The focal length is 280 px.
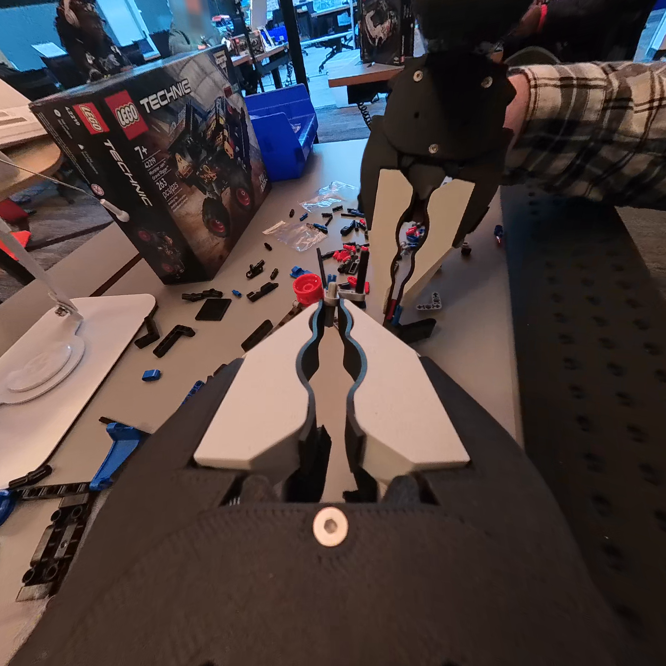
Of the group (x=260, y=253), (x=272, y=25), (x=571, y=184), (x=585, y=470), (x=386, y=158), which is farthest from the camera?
(x=272, y=25)

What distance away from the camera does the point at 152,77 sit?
267 millimetres

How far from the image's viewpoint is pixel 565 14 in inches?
43.54

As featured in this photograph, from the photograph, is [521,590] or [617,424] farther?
[617,424]

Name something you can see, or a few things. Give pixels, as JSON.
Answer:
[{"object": "grey connector", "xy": [336, 292]}]

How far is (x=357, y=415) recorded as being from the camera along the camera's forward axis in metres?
0.075

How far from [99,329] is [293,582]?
1.309 ft

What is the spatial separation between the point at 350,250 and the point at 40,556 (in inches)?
14.37

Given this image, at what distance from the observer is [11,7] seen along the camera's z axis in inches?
152.22

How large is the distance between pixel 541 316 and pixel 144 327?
39.7 cm

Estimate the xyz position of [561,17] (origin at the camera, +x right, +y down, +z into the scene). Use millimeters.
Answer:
(910, -1256, 1111)

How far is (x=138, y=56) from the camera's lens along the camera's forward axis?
3146 millimetres

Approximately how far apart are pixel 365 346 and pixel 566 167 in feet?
0.965

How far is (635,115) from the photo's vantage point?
0.219m

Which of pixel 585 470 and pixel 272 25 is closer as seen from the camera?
pixel 585 470

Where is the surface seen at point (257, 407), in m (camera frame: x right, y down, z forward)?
(-0.021, 0.020, 0.077)

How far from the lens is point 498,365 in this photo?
0.218 m

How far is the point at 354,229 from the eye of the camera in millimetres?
379
